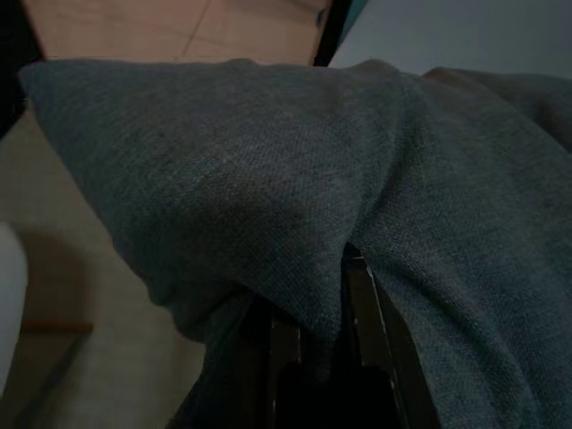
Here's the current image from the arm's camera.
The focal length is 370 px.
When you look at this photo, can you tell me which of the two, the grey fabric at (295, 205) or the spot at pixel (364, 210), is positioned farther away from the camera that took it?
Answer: The spot at pixel (364, 210) is farther.
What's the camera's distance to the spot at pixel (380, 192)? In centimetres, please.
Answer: The camera is 10.4 cm from the spot at pixel (380, 192).
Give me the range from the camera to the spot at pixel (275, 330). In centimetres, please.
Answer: I'd say 7.2 cm.
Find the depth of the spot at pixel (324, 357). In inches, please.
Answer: Around 2.9 in.
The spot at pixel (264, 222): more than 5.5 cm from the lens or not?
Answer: Yes
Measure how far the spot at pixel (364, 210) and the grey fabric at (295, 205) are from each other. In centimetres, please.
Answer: roughly 3.0 cm
